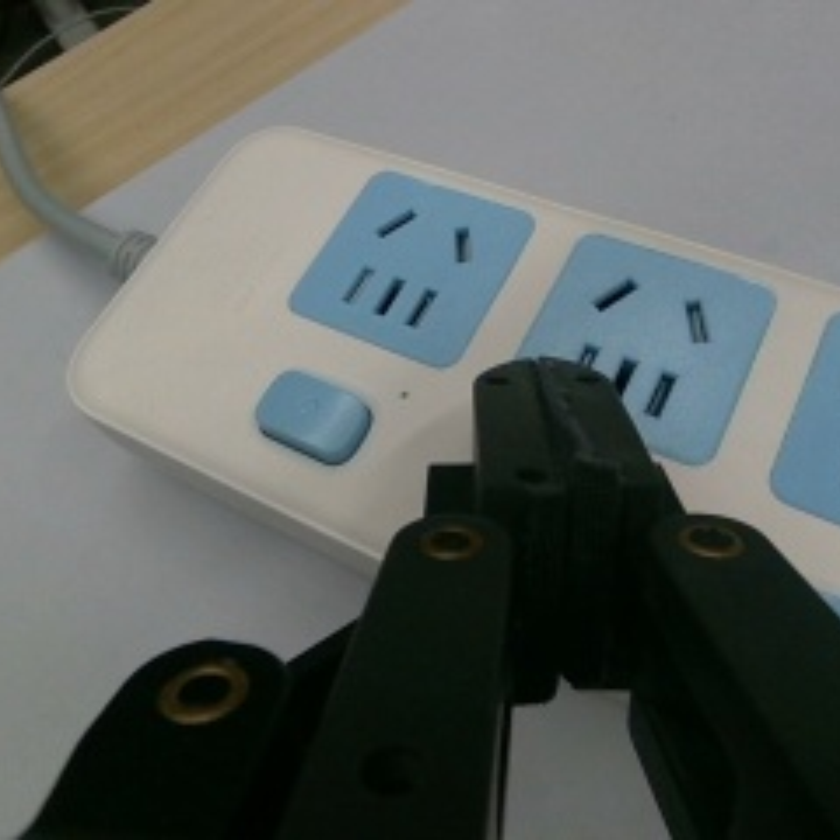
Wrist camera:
Depth to the power strip at (691, 418), please. -> 11.3 cm
Planning a pinch grasp on the blue button at (316, 421): how wide is it? -> 1.2 cm
If I'm looking through this camera, how far away is the blue button at (316, 421)? -> 11.9 cm
